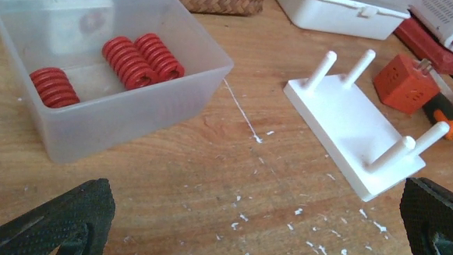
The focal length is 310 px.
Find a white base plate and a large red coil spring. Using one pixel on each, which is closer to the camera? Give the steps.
White base plate: pixel (354, 132), depth ≈ 35.5 cm
Large red coil spring: pixel (136, 73), depth ≈ 26.3 cm
Compare the depths: 26.3 < 35.5
Answer: large red coil spring
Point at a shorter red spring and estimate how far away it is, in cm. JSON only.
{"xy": [150, 44], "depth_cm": 29.6}
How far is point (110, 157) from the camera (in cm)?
23.4
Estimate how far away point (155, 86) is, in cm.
20.7
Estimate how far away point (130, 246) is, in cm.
19.7
